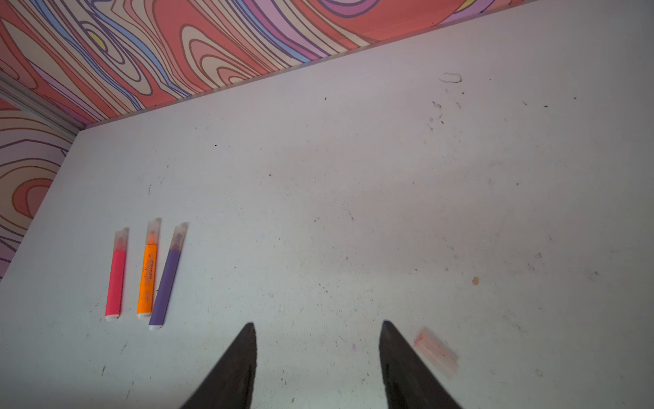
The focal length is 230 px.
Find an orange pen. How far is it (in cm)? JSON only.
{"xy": [146, 293], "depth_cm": 32.3}
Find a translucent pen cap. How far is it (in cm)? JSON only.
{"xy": [153, 225], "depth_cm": 37.6}
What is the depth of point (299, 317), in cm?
26.4
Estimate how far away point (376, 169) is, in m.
0.312
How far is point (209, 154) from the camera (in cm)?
41.6
